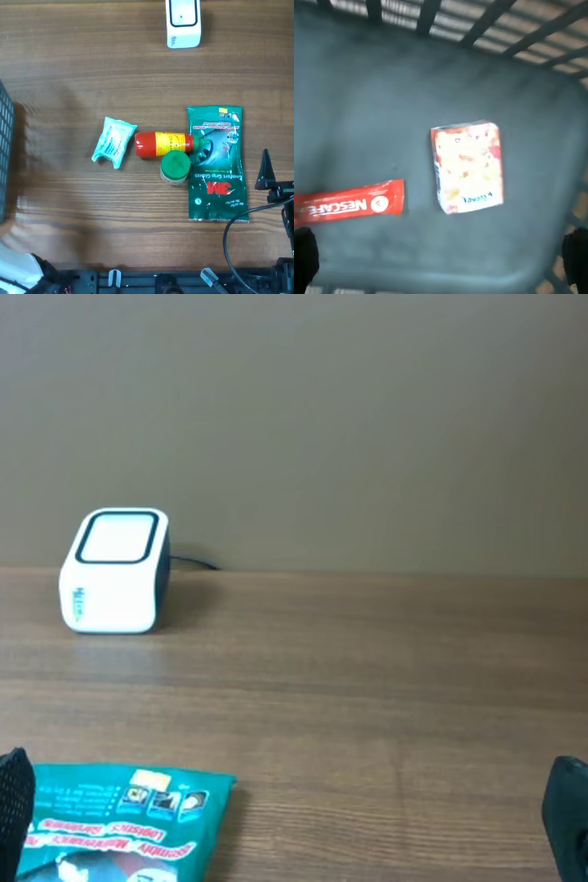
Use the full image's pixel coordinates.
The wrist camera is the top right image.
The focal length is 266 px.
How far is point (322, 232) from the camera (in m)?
0.238
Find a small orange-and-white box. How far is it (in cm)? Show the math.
Position in the image: (466, 167)
Edge pixels: (463, 123), (473, 209)
Size in the image = sqrt((473 - 463)**2 + (209 - 123)**2) = 87 px
True size ~ 7.6 cm
Depth = focal length * true size / size in the image = 266 * 7.6 / 87 = 23.2 cm
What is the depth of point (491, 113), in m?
0.241
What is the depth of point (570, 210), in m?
0.259
